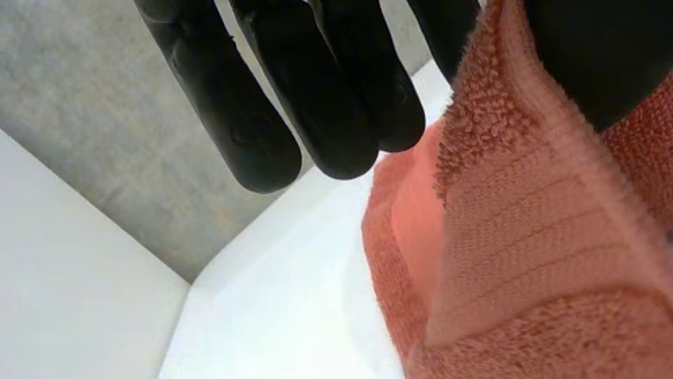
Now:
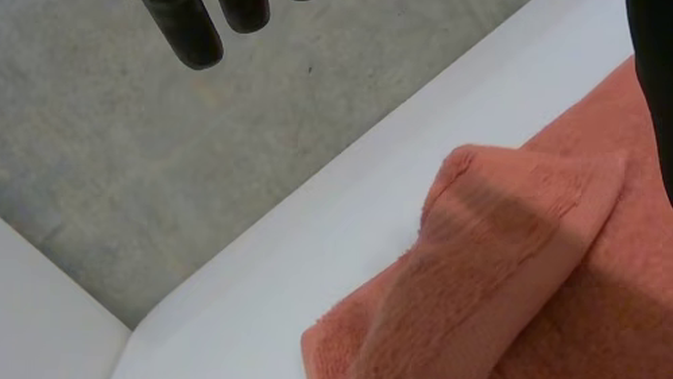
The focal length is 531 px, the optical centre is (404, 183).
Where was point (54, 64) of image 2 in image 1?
[102, 34]
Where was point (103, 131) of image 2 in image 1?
[151, 97]
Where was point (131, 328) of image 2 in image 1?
[190, 281]
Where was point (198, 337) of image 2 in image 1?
[255, 282]
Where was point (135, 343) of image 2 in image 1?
[195, 293]
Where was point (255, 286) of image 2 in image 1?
[304, 233]
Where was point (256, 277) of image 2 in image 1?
[304, 225]
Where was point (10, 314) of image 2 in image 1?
[84, 268]
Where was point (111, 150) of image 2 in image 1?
[159, 115]
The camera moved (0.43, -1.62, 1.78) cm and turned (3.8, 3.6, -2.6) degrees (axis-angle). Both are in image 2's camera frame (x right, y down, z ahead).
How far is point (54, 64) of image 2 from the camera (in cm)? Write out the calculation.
In image 1: (102, 34)
Lens distortion: small
Without the rotation = (102, 34) rotated by (-3.8, -3.6, 2.6) degrees = (69, 52)
Parallax in x = 69 - 54 = 15 px
Pixels from centre = 69 - 404 = -335 px
Depth = (focal length * move right - pixels from centre * move ahead) / parallax = (531 * 0.43 - (-335) * 1.78) / 15 = (228.33 - (-596.3)) / 15 = 824.63 / 15 = 55.0 cm
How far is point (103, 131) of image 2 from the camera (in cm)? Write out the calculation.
In image 1: (151, 97)
Lens distortion: small
Without the rotation = (151, 97) rotated by (-3.8, -3.6, 2.6) degrees = (115, 118)
Parallax in y = 118 - 131 = -13 px
Pixels from centre = 118 - 183 = -65 px
Depth = (focal length * move down - pixels from centre * move ahead) / parallax = (531 * (-1.62) - (-65) * 1.78) / (-13) = (-860.22 - (-115.7)) / (-13) = -744.52 / (-13) = 57.3 cm
